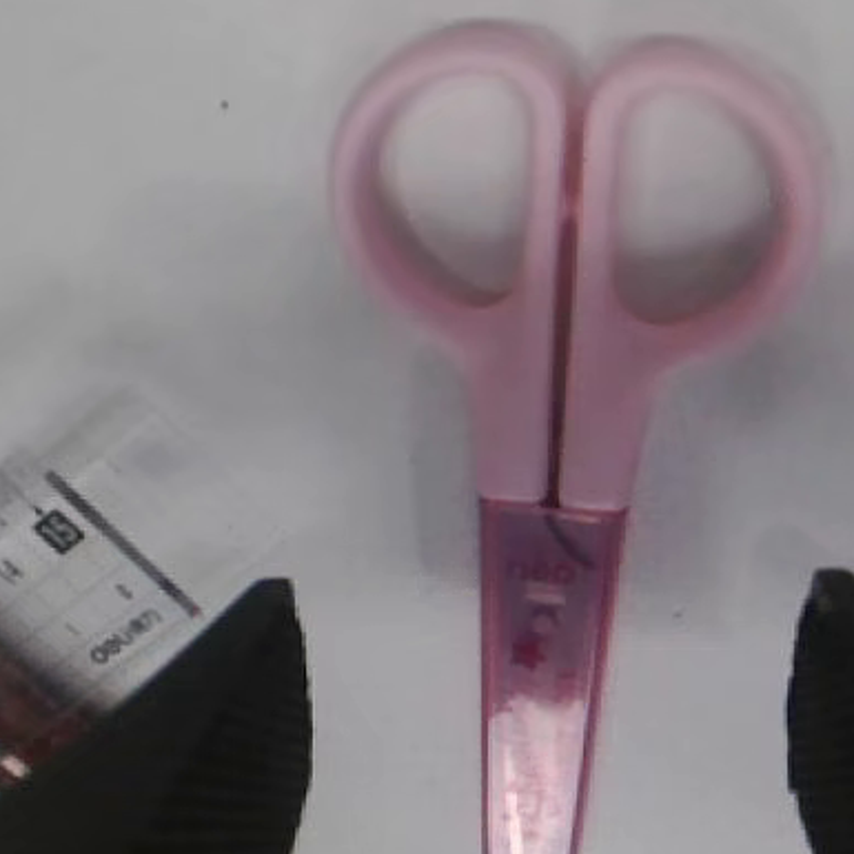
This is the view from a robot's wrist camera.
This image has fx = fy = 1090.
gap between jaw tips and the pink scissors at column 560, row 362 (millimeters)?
29 mm
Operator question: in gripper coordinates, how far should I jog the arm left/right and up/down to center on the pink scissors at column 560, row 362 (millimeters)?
right: 3 mm and up: 21 mm
